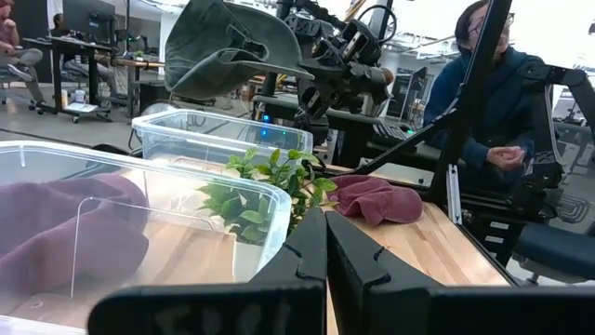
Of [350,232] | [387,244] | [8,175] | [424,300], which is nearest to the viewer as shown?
[424,300]

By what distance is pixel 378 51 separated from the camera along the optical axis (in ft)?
1.820

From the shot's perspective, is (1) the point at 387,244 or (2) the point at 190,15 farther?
(1) the point at 387,244

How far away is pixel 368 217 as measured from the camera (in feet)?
1.994

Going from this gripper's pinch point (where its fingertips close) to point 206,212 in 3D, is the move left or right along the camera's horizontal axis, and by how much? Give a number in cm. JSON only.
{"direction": "left", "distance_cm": 10.1}

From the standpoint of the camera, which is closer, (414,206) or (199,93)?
(199,93)

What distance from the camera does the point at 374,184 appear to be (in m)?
0.677

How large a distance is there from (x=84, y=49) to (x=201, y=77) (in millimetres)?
3705

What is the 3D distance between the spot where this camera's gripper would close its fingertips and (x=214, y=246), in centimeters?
22.9

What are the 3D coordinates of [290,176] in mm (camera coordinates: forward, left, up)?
(358, 11, -7)

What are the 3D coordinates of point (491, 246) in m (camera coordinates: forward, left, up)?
(0.868, -0.556, -0.223)

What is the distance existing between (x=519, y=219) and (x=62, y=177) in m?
1.014

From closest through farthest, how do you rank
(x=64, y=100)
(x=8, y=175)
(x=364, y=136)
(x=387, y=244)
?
1. (x=8, y=175)
2. (x=387, y=244)
3. (x=364, y=136)
4. (x=64, y=100)

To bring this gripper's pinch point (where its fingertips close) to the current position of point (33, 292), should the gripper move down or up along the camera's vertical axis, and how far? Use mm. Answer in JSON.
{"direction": "down", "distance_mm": 96}

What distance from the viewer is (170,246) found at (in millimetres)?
306

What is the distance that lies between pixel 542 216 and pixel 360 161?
58.9 centimetres

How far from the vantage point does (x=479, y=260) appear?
558 millimetres

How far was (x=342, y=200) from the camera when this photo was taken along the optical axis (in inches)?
25.06

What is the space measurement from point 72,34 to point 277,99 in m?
3.133

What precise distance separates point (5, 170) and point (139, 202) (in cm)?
10.4

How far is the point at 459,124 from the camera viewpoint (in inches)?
30.20

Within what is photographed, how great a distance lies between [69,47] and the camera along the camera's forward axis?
3052 mm

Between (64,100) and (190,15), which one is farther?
(64,100)

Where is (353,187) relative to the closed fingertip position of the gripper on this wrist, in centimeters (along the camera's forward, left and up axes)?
(55.3, -10.7, -1.8)

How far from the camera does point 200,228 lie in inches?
11.71

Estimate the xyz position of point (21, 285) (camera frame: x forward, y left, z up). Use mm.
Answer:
(274, 255, -106)

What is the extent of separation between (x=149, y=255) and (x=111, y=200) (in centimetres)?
6.8
